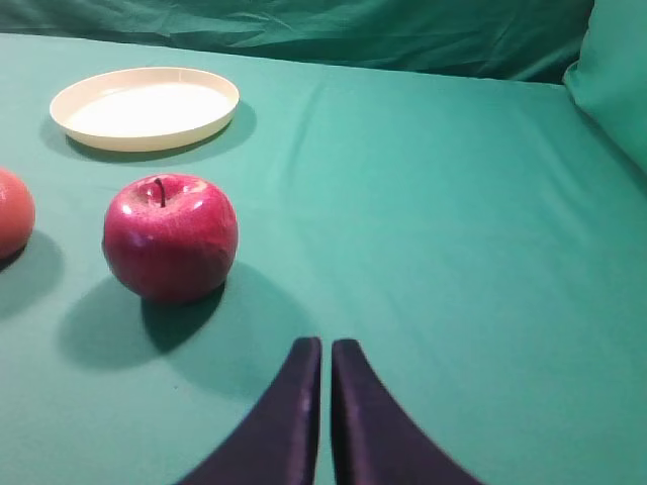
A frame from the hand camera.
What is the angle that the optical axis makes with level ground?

38 degrees

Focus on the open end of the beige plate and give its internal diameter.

17.8cm

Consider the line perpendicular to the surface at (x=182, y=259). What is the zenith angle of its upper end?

74 degrees

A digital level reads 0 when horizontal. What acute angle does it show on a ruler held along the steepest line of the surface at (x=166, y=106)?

1 degree

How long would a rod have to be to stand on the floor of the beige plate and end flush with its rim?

2.1cm

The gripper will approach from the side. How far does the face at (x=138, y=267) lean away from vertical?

10 degrees

